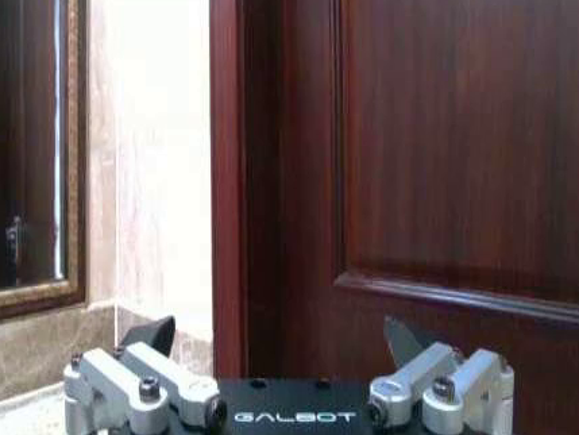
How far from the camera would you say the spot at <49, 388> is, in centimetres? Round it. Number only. 94
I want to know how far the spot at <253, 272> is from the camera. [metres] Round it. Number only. 0.80
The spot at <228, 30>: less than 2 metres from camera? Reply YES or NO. YES
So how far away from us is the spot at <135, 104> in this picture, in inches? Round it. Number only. 41
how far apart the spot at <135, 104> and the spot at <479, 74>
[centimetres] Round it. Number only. 76
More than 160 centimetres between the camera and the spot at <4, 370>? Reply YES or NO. NO
